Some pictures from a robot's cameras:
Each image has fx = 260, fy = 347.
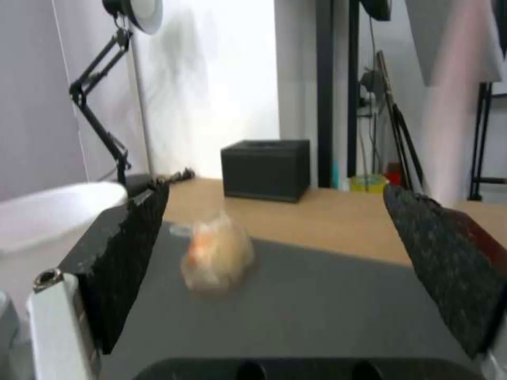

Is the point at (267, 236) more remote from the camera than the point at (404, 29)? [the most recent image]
No.

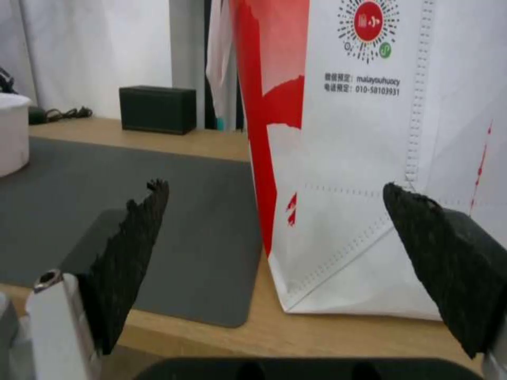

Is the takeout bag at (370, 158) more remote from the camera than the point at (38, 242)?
No.

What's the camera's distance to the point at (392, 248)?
22.5 centimetres.

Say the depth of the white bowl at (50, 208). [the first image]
45.2 centimetres.

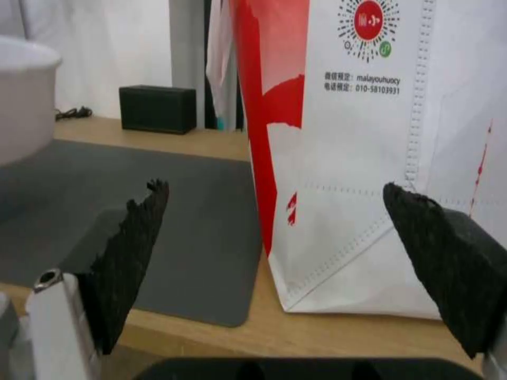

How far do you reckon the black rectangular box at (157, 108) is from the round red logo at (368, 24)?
69.6 centimetres.

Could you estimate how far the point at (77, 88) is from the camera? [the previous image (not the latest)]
93.6 centimetres.

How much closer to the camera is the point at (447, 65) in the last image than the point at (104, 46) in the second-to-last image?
69.0 centimetres.

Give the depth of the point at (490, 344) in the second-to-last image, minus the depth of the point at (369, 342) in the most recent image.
-15.5 centimetres.

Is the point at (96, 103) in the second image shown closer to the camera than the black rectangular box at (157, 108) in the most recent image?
No.

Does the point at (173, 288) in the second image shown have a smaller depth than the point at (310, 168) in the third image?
No.

